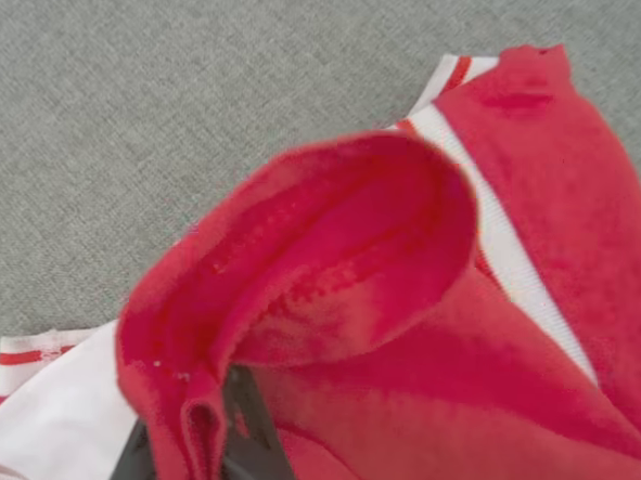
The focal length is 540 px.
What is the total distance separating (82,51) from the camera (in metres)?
0.170

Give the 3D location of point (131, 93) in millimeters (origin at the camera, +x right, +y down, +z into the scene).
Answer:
(-60, -47, 167)

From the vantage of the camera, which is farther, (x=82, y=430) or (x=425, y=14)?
(x=425, y=14)

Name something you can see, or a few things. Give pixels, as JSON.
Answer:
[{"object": "red cloth", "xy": [329, 245]}]

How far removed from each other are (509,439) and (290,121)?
0.105 metres

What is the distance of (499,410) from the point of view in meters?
0.137

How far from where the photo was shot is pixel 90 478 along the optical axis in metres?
0.130

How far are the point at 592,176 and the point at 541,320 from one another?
41mm

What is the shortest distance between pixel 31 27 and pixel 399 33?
0.401 ft

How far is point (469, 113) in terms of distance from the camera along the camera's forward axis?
159mm

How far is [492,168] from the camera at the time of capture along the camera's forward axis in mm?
155

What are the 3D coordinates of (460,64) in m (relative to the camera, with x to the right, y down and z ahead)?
(0.040, -0.051, 0.174)

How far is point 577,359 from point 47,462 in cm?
13.9

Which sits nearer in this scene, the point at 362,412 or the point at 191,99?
the point at 362,412

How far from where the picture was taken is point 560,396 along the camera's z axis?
0.140 meters

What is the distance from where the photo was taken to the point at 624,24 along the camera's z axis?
0.659ft

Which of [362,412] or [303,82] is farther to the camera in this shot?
[303,82]

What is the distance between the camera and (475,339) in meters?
0.139
